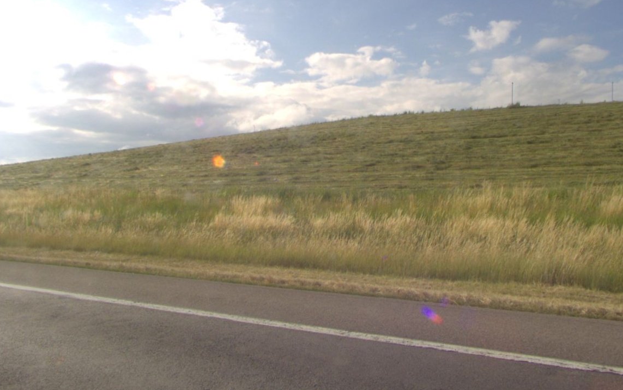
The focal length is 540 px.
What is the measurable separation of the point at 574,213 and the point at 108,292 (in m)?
15.6

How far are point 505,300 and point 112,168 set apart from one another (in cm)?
6042

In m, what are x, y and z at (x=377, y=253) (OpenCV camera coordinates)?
(1.70, 1.45, 13.71)

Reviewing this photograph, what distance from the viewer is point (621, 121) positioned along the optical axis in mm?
49246

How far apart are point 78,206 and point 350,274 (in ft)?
84.0

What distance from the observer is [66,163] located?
253 ft

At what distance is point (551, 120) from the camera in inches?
2257

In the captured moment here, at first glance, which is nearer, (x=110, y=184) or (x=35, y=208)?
(x=35, y=208)

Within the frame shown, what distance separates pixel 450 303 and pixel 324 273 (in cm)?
481

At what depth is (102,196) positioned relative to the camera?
127 ft

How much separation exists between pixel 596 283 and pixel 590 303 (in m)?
1.44

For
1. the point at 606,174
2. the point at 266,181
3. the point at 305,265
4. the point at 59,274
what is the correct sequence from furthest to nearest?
the point at 266,181 → the point at 606,174 → the point at 305,265 → the point at 59,274

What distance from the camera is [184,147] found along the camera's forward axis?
79320 mm

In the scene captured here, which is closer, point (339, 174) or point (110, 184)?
point (339, 174)

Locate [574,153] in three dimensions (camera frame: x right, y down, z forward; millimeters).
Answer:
(17188, -2590, 34968)

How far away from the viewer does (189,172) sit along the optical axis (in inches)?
1969

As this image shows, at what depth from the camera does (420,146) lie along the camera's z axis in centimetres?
4829

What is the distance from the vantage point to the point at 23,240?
21603 mm

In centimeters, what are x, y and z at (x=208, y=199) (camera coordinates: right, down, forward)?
(-549, 27, 2853)

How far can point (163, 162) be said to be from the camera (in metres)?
63.1

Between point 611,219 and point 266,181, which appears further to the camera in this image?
point 266,181

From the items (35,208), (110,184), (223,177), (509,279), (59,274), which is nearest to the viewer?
(509,279)

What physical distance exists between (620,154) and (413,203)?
1644 centimetres
